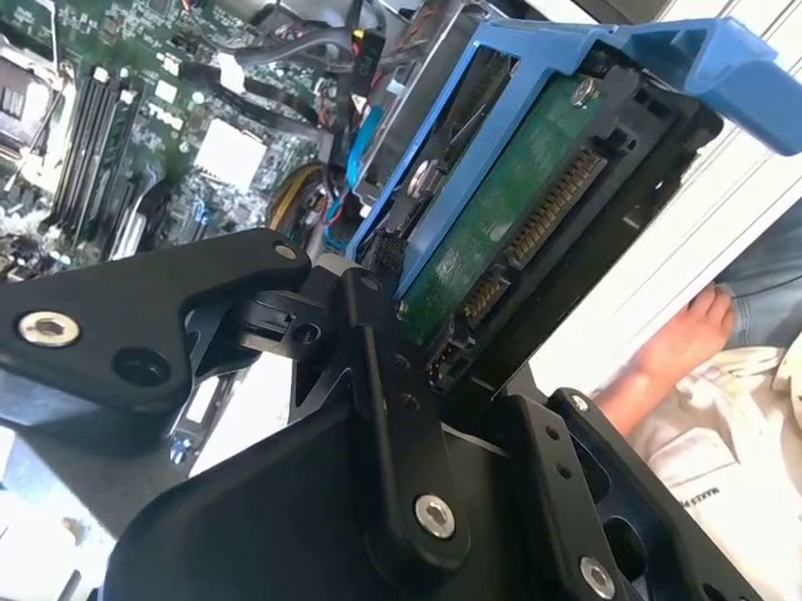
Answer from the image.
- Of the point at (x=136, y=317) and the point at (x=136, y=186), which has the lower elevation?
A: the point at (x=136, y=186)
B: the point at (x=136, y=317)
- A
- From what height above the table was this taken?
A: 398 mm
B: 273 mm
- A
